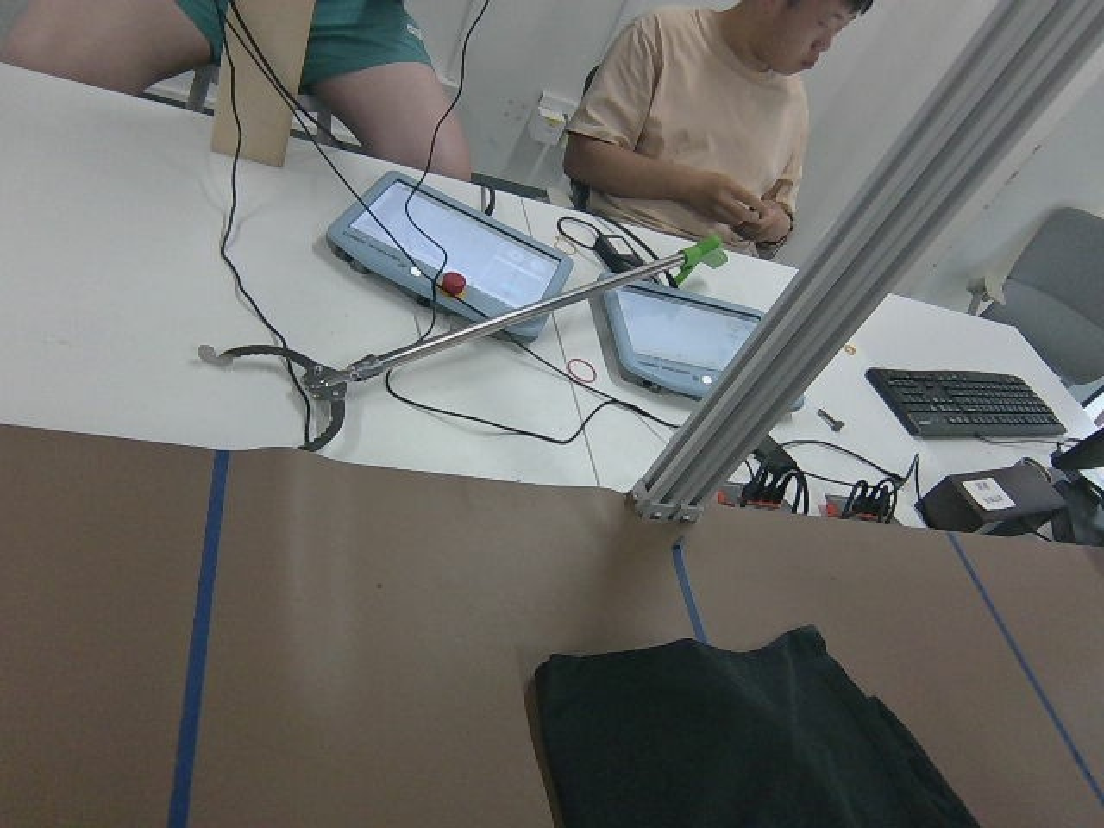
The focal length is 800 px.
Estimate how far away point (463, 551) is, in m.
0.653
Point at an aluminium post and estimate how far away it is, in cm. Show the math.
Pixel: (828, 328)
Endpoints: (834, 226), (899, 280)
Size in pixels = sqrt((899 - 834)**2 + (280 - 226)**2) = 85 px
Actual size ~ 6.2 cm
Depth = focal length * actual size / size in pixels = 800 * 6.2 / 85 = 58.4 cm
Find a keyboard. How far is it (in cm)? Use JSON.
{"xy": [968, 399], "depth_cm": 140.6}
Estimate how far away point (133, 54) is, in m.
1.200
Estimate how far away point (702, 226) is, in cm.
162.0
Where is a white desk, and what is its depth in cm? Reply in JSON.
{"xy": [104, 225], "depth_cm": 89.5}
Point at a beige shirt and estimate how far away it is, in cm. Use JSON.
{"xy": [727, 123], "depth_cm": 160.7}
